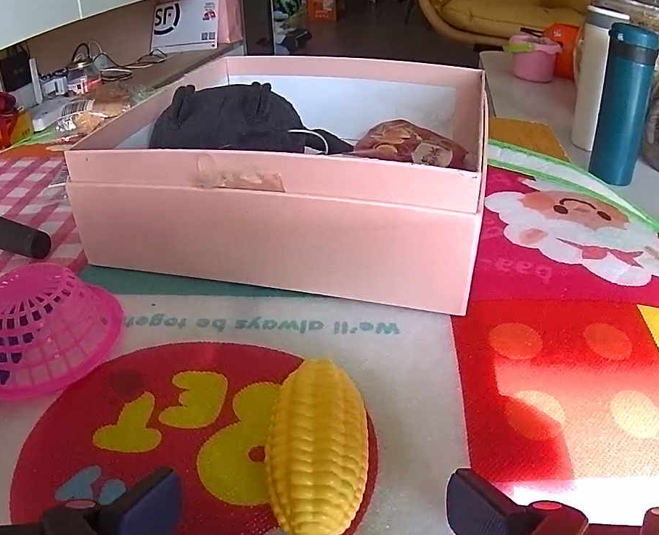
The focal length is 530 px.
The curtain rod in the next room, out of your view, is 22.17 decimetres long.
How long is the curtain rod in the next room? The curtain rod is 22.17 decimetres long.
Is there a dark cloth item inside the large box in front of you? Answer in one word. Yes
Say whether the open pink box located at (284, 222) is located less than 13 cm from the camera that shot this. No.
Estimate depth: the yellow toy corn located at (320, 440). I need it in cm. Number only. 14.6
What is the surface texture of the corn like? It is covered in rows of raised, rounded kernel-like bumps.
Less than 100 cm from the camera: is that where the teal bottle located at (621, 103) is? Yes.
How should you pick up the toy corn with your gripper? Close your jaws gently across its narrow sides, around the middle, and lift it straight up.
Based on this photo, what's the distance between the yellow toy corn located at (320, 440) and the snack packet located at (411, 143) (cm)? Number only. 25.7
